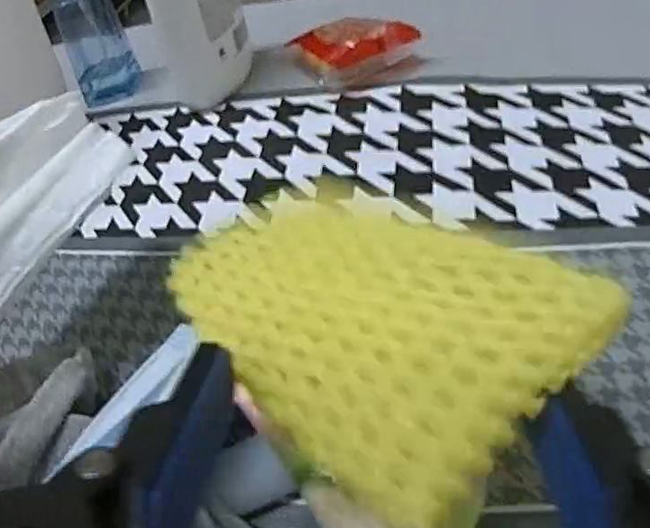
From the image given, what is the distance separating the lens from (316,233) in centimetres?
14.6

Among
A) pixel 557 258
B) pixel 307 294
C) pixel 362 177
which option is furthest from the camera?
pixel 362 177

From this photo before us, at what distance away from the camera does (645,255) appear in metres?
0.20

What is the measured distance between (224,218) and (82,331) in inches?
3.34

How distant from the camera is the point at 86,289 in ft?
0.81

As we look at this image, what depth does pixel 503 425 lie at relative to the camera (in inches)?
3.86

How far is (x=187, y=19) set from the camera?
0.29 metres

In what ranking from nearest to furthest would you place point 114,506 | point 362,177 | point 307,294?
point 114,506
point 307,294
point 362,177

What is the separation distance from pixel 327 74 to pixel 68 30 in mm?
186

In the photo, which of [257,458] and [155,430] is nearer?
[155,430]

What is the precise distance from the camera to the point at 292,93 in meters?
0.32

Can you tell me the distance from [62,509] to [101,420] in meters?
0.09

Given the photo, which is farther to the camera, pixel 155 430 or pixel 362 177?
pixel 362 177

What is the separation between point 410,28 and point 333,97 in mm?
63

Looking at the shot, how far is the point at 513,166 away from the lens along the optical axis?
0.810 ft

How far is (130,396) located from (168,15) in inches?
8.64

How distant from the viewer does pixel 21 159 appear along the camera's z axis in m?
0.16

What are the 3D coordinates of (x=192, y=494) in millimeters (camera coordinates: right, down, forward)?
(-23, 40, 88)

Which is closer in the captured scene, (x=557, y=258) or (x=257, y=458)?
(x=257, y=458)

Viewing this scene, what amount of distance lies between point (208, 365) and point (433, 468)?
49 millimetres

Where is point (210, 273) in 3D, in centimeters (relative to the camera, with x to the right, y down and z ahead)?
(-3.1, 0.3, 14.8)

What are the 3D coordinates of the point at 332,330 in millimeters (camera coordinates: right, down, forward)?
(1, 15, 122)

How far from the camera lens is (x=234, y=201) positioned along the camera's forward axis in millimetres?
264
